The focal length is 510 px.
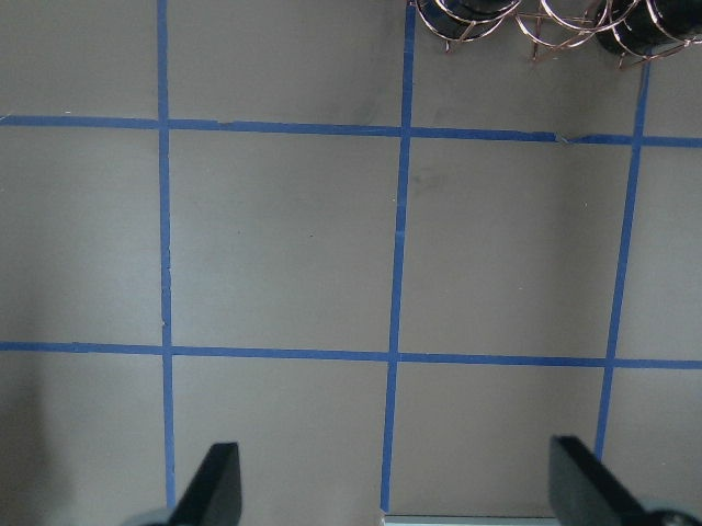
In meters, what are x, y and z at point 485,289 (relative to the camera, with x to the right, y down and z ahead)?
(0.136, 0.032, 0.540)

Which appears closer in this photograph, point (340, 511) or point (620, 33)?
point (620, 33)

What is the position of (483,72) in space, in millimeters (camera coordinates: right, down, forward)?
(125, -186, 504)

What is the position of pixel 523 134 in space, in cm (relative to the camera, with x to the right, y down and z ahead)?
(16.9, -12.7, 51.4)

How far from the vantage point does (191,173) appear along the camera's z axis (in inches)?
20.37

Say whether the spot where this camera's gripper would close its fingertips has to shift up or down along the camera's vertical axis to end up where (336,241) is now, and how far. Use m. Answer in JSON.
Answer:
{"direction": "up", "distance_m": 0.079}

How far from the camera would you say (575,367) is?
0.56 m

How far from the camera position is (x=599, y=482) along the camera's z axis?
117mm

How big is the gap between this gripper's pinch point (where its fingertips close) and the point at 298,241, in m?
0.39

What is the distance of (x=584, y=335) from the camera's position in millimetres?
549

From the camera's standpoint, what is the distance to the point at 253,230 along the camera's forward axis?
52.8 cm

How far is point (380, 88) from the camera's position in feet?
1.66

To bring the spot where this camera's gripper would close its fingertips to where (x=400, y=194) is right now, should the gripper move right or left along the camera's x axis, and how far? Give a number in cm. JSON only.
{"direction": "right", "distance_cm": 3.4}

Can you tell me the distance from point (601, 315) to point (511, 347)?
0.336 ft

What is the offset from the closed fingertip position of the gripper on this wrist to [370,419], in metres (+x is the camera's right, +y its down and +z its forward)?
(0.003, 0.117, 0.403)

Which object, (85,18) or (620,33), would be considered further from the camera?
(85,18)

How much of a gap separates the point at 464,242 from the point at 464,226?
1.7 cm

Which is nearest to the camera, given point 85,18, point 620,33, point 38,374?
point 620,33

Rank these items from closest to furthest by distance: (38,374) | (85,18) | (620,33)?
(620,33), (85,18), (38,374)

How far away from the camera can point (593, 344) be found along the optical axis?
0.55 meters

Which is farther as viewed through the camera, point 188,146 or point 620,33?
point 188,146

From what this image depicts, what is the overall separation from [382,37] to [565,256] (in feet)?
0.96

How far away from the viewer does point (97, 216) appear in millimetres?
524

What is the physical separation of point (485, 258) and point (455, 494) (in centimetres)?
27.5

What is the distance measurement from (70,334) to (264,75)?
0.34m

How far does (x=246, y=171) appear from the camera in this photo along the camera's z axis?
0.52 metres

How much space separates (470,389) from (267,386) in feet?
0.73
